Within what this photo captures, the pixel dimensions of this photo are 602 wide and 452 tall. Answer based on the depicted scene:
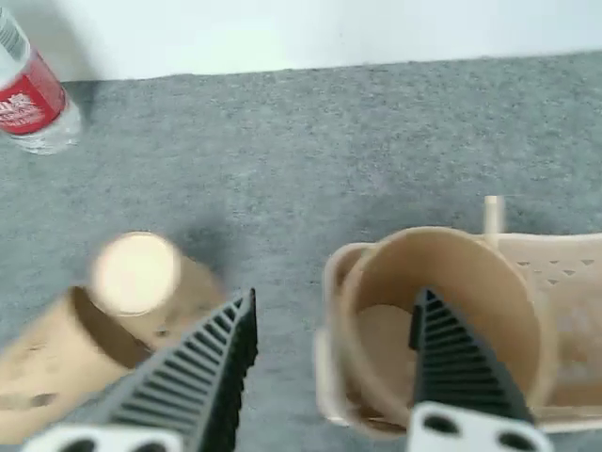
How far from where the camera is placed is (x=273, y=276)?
34.2cm

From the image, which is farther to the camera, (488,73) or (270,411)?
(488,73)

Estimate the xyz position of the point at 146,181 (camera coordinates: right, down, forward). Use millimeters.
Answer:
(-130, -33, 381)

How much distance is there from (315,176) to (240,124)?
0.292ft

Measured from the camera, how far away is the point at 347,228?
354 mm

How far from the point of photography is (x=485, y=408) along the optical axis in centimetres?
8.0

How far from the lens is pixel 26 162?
15.59 inches

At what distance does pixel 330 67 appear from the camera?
0.425m

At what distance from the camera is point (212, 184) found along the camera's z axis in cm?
37.7

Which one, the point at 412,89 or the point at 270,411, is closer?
the point at 270,411

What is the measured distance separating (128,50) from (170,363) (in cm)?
38.8

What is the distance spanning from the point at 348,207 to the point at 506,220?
12.8cm

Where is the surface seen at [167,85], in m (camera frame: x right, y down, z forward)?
(-0.123, -0.131, 0.422)

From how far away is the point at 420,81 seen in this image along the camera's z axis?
407 mm

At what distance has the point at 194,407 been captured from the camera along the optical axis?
84mm

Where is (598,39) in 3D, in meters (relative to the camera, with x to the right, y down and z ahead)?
(0.286, -0.168, 0.396)

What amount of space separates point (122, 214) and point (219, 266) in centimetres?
10.0

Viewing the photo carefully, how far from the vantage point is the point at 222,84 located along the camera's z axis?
16.55 inches

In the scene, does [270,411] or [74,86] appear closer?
[270,411]

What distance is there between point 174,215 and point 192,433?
0.304 m

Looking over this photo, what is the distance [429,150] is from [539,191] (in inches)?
3.73
